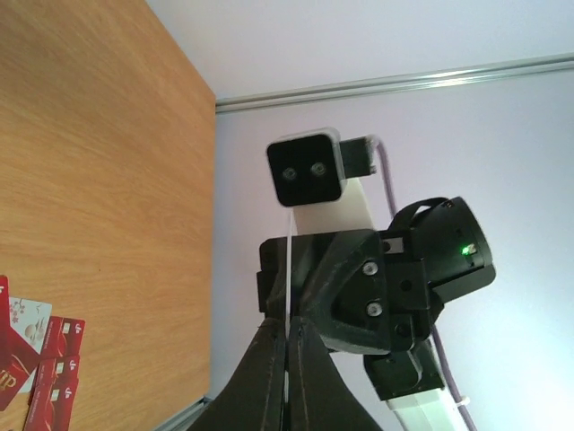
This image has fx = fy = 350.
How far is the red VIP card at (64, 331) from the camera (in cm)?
36.8
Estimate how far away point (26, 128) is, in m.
0.36
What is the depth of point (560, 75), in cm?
76.6
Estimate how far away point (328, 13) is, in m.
0.64
